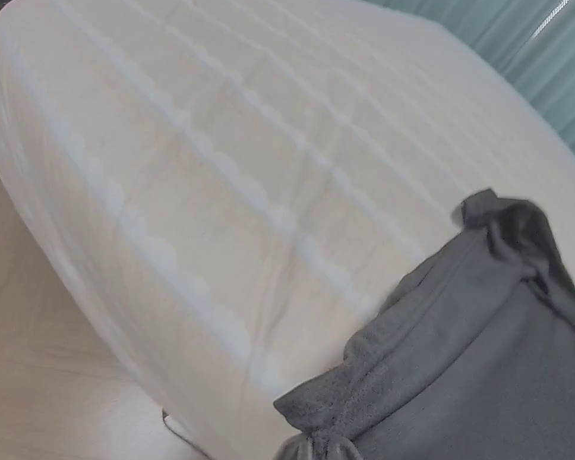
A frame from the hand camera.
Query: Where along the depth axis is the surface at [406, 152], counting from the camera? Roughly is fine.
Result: ~32 cm
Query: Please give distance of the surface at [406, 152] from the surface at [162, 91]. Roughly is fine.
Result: ~24 cm
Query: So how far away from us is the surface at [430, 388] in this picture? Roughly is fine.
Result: ~16 cm
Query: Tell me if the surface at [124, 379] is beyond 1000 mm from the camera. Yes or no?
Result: No
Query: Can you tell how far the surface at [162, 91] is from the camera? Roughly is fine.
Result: ~25 cm
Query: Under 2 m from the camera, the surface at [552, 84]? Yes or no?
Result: Yes
